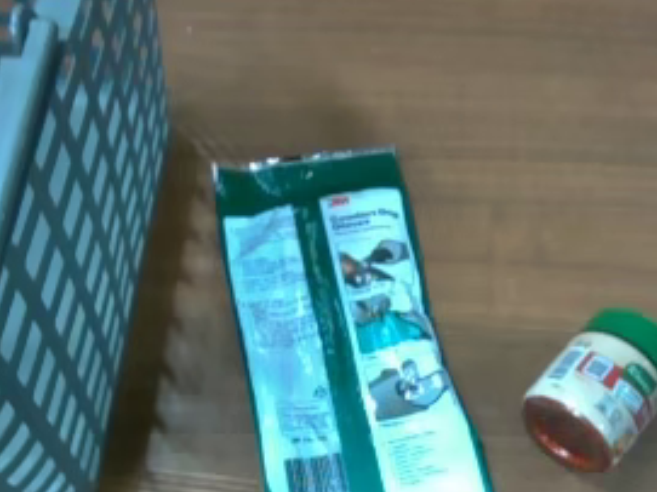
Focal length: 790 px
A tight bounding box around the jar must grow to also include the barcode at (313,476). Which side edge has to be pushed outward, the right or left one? Left.
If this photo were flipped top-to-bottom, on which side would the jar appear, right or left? Right.
